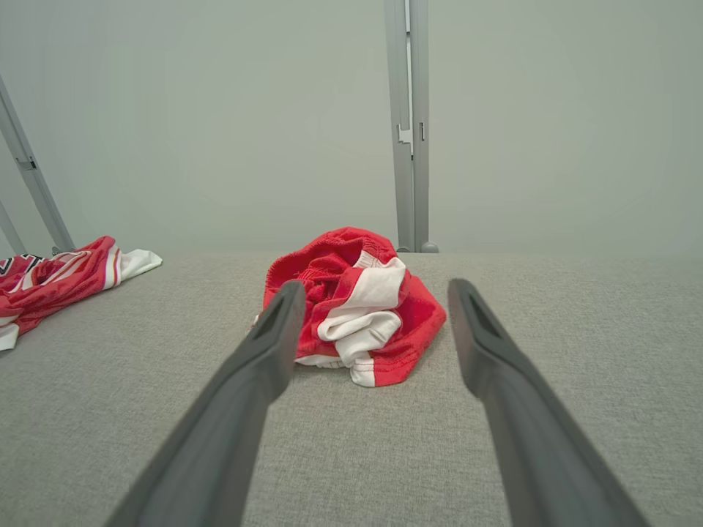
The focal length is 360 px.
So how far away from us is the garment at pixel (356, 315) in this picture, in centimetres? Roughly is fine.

approximately 28 centimetres

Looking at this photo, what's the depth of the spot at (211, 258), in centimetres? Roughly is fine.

approximately 56 centimetres

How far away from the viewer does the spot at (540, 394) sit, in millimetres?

approximately 68 millimetres

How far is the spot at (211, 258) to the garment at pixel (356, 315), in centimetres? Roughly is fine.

approximately 35 centimetres

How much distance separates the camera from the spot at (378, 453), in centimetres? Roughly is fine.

approximately 23 centimetres

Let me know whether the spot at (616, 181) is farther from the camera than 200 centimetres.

no

